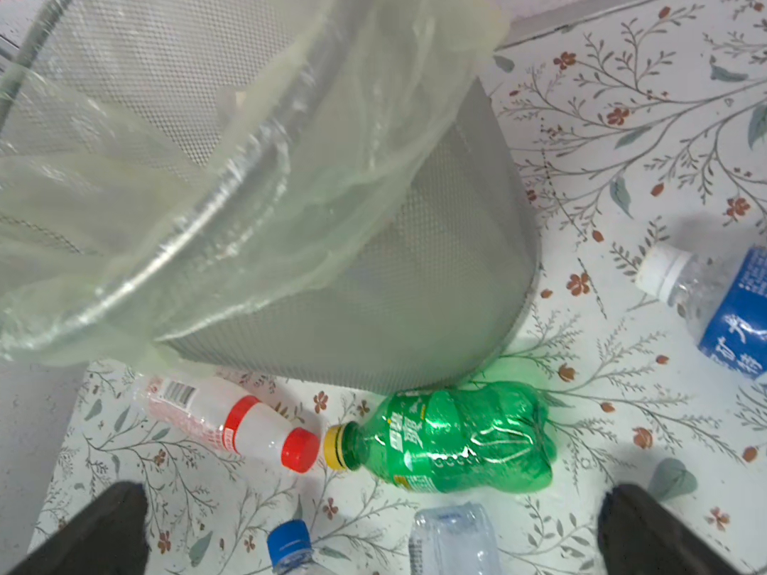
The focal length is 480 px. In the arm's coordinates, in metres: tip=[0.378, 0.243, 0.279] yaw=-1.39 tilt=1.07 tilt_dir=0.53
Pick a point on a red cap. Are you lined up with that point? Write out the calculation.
Red cap: pixel (304, 444)
Where the gripper would land if lowered straight down: (612, 525)
Gap right in the image: about -0.221 m
Gap up in the image: about 0.055 m
Image right, in the arm's axes = (cos(yaw), sin(yaw)) = (cos(-1.39), sin(-1.39)) = (0.180, -0.984)
Image up, in the arm's axes = (-sin(yaw), cos(yaw)) = (0.984, 0.180)
Move = gap right * image right + gap up * image up = -0.221 * (0.180, -0.984) + 0.055 * (0.984, 0.180) = (0.014, 0.227) m
Goal = tip + move = (0.378, 0.243) + (0.014, 0.227) = (0.392, 0.470) m
Length of the move = sqrt(0.014^2 + 0.227^2) = 0.227 m
Lined up (within 0.02 m)? 0.227 >= 0.02, so no
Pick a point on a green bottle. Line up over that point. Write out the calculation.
Green bottle: pixel (441, 441)
Where the gripper would land if lowered straight down: (612, 525)
Gap right in the image: about -0.081 m
Gap up in the image: about 0.043 m
Image right, in the arm's axes = (cos(yaw), sin(yaw)) = (cos(-1.39), sin(-1.39)) = (0.180, -0.984)
Image up, in the arm's axes = (-sin(yaw), cos(yaw)) = (0.984, 0.180)
Move = gap right * image right + gap up * image up = -0.081 * (0.180, -0.984) + 0.043 * (0.984, 0.180) = (0.028, 0.087) m
Goal = tip + move = (0.378, 0.243) + (0.028, 0.087) = (0.406, 0.330) m
Length of the move = sqrt(0.028^2 + 0.087^2) = 0.091 m
Already lined up (within 0.02 m)? 0.091 >= 0.02, so no
